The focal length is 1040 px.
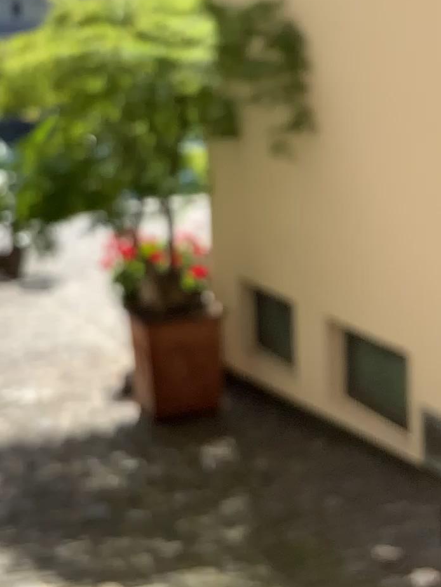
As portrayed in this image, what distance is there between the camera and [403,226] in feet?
13.9

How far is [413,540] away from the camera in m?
3.78

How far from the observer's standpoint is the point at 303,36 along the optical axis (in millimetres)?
4797

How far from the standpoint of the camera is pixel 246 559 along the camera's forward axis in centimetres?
371

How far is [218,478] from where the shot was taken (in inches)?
181

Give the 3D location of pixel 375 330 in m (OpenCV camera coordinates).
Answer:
(0.67, 0.16, 4.57)

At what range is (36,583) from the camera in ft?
11.7

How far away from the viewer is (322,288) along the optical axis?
5.02m

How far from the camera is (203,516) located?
13.6 feet

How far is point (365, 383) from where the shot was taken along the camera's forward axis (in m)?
4.71
